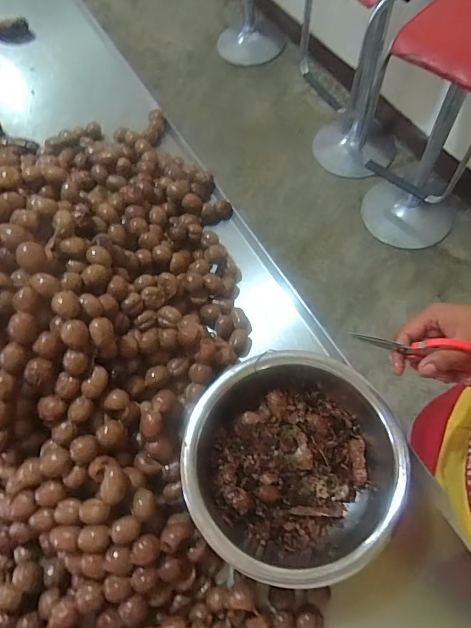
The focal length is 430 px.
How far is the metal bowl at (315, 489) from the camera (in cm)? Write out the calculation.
Endpoints: (295, 350), (295, 589)
Actual span: about 33.5 cm
Span in pixels = 589 - 350 = 239 px
Distance = focal length * actual span / span in pixels = 430 * 33.5 / 239 = 60.3 cm
